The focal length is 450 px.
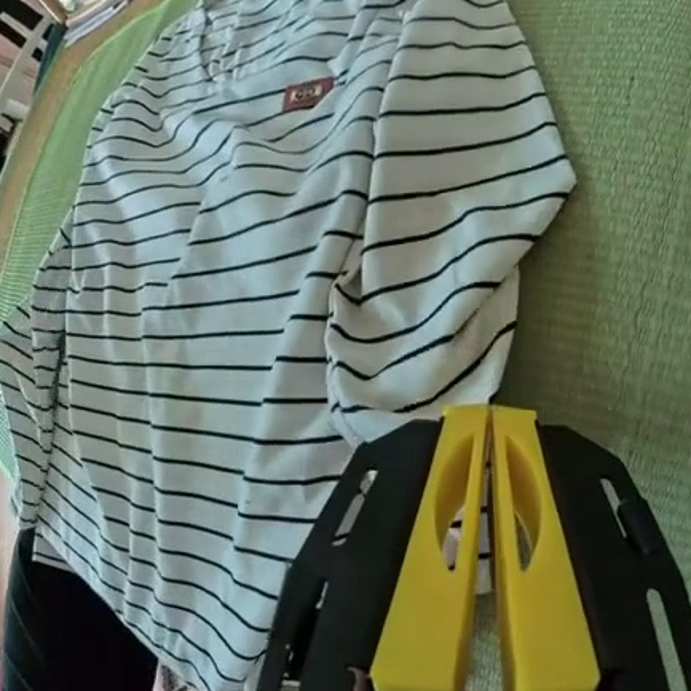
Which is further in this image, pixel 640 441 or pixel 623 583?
pixel 640 441

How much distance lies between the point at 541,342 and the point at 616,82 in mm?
173

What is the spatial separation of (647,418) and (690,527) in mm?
61

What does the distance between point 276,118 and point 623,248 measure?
0.29m

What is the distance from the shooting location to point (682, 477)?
0.549 ft

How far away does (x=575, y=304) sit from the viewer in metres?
0.21

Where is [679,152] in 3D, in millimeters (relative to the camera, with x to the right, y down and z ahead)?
(173, -117, 192)

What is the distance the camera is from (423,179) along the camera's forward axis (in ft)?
0.80

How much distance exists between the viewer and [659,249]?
0.19 m

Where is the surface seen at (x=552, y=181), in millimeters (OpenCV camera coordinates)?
(107, -94, 222)

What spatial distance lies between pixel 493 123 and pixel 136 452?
377 mm

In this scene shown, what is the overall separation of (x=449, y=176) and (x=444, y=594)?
0.23m

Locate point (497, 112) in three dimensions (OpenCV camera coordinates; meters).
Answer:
(0.082, -0.144, 0.245)

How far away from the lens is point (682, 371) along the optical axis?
0.579ft

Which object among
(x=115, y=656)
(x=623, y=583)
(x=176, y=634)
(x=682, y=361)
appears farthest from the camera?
(x=115, y=656)

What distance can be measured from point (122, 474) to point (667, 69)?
0.52 m

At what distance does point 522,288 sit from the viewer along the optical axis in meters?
0.23

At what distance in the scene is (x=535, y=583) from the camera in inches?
2.44

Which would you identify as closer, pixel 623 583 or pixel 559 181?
pixel 623 583

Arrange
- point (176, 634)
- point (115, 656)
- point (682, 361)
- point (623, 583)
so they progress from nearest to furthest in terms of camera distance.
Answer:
point (623, 583) < point (682, 361) < point (176, 634) < point (115, 656)

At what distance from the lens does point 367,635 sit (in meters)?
0.06

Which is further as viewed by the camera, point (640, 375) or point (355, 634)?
point (640, 375)

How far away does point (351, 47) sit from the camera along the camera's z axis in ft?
1.07
